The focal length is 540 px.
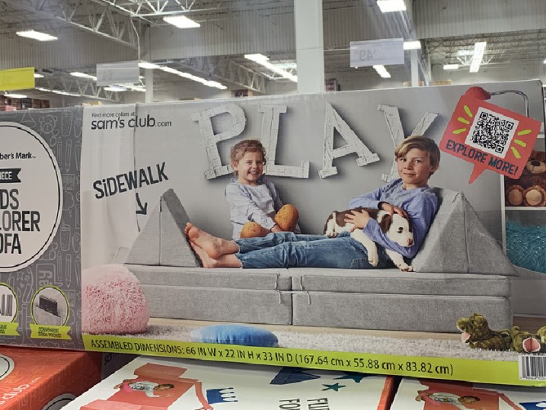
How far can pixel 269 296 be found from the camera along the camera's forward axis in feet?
2.77

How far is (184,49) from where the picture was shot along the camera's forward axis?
11191mm

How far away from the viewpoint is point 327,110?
0.80 metres

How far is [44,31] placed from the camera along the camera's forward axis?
11.5 m

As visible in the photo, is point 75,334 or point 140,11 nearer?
point 75,334

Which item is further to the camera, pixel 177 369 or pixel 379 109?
pixel 177 369

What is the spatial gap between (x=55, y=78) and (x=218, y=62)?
500 cm

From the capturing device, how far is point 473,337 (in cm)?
75

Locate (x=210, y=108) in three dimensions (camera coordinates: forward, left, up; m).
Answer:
(0.87, 0.10, 0.15)

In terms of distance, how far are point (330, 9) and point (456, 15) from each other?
2.49m

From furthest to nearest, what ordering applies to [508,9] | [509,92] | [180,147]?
[508,9] → [180,147] → [509,92]

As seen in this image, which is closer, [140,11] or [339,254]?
[339,254]

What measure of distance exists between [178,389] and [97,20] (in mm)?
11249

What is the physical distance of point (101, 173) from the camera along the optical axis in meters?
0.94

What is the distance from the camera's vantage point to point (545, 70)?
1188 centimetres

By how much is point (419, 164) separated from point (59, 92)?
55.5 ft

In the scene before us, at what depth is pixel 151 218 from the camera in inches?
35.6

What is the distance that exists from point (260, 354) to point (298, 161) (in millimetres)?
313

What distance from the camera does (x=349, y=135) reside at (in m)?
0.78

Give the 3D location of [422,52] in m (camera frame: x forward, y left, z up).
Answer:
(10.48, -2.94, 2.99)

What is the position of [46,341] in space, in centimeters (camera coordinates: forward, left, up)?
(101, 41, -25)

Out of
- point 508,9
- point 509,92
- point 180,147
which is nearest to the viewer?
point 509,92

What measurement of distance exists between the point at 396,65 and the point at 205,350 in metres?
6.42
